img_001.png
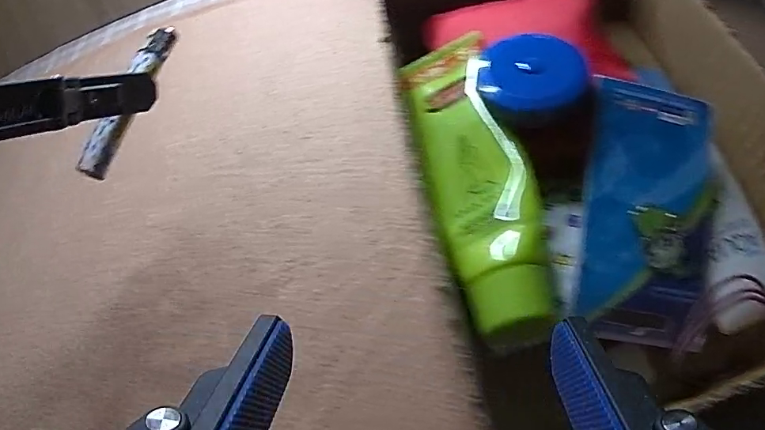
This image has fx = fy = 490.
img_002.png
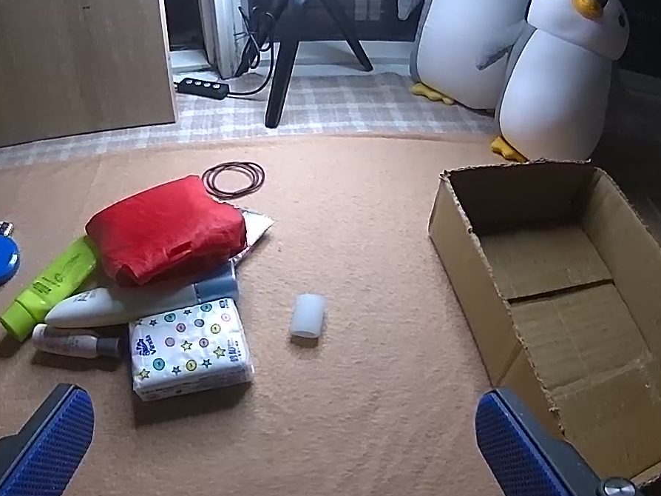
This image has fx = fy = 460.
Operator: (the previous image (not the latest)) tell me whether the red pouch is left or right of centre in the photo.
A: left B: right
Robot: B
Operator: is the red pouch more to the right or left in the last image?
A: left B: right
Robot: A
